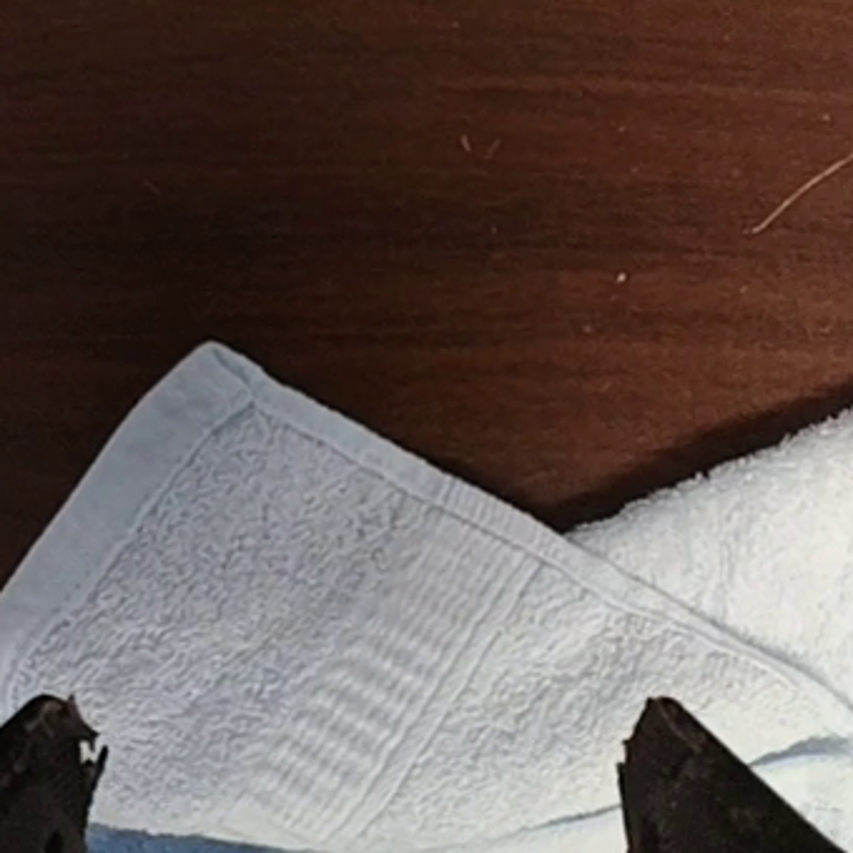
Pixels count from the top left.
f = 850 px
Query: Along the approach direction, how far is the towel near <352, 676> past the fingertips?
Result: 2.1 inches.
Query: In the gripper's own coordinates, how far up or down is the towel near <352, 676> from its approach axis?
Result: Down by 1.8 inches.
